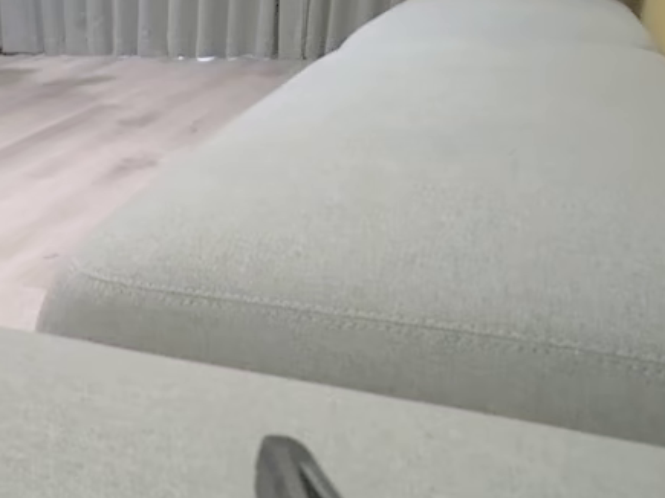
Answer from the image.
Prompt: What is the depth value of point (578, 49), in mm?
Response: 1319mm

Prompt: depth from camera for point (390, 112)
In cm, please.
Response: 84.2cm

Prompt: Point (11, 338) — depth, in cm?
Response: 35.4cm

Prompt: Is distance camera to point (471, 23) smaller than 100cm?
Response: No

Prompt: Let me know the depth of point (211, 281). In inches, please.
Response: 20.1in

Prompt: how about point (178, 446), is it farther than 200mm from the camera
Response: Yes

